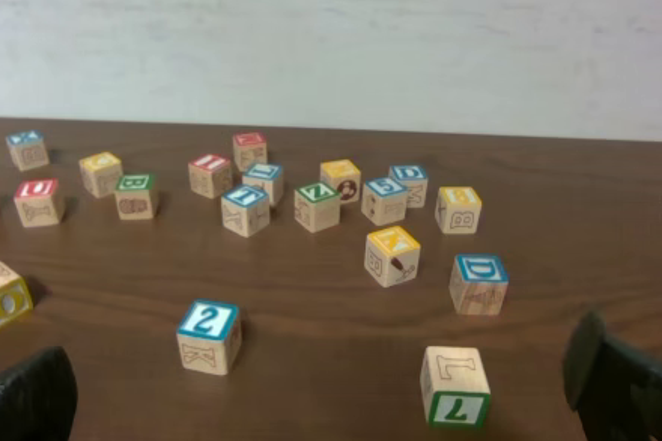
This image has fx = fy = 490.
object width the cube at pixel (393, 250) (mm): 42
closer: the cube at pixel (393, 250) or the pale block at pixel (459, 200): cube
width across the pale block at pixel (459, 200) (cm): 4
